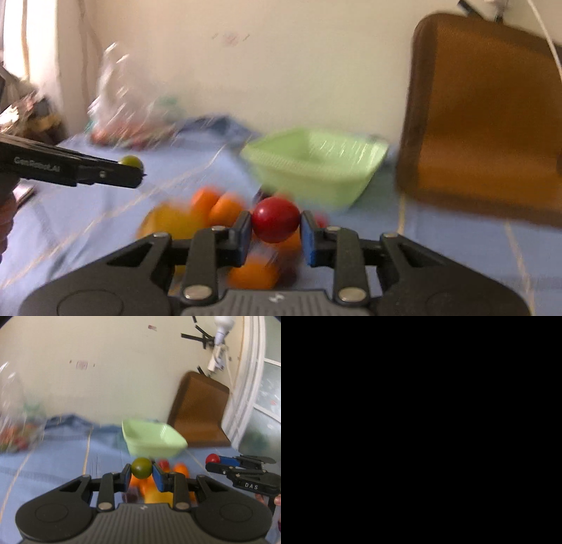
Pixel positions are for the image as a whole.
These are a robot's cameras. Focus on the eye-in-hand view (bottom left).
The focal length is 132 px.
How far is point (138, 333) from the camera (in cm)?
33.1
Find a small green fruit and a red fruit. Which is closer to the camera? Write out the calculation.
Small green fruit: at (141, 467), depth ≈ 13.9 cm
Red fruit: at (212, 458), depth ≈ 21.6 cm
Comparison: 13.9 < 21.6
Closer: small green fruit
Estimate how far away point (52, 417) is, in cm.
36.7
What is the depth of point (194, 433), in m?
0.555
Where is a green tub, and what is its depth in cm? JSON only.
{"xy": [154, 438], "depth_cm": 46.9}
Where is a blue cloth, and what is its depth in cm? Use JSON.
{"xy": [61, 456], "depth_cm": 26.9}
